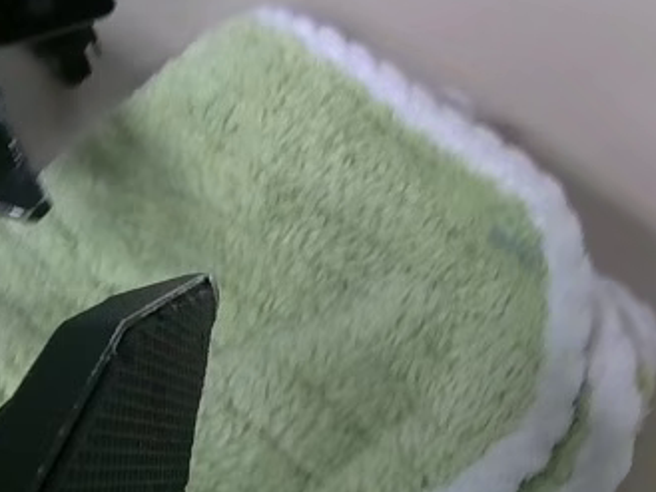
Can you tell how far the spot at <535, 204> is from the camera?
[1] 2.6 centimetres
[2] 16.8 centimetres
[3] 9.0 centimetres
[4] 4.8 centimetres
2
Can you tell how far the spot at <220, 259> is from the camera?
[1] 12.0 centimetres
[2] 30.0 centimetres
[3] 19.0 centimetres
3
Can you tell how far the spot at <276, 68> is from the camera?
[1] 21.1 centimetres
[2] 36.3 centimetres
1
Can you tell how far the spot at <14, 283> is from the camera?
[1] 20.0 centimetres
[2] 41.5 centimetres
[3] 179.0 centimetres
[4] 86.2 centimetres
1
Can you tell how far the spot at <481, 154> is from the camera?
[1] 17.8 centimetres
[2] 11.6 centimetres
1
